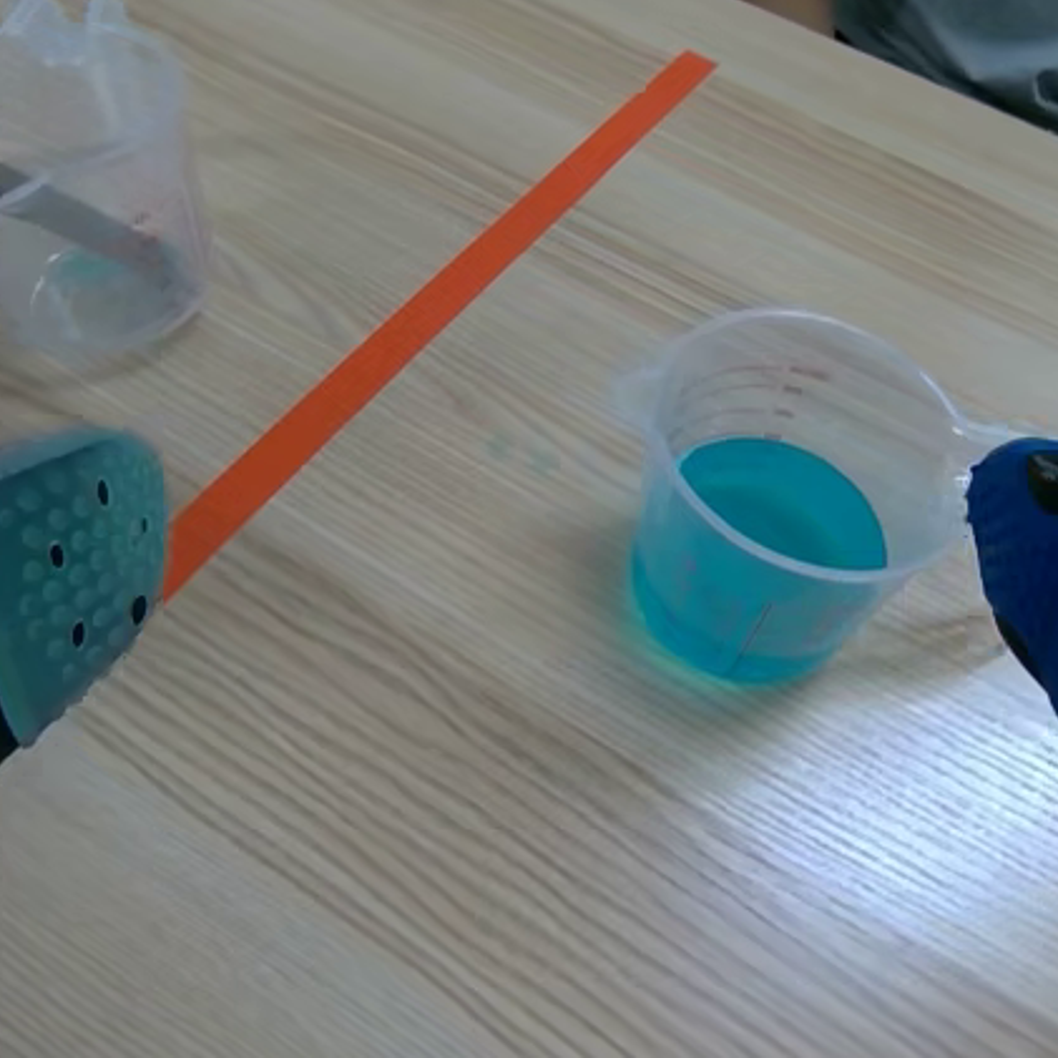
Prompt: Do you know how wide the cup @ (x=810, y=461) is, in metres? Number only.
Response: 0.110

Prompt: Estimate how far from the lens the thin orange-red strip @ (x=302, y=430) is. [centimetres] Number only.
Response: 35.0

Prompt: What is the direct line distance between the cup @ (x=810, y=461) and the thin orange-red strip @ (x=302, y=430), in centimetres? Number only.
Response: 17.9

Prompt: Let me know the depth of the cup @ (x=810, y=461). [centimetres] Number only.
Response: 32.4

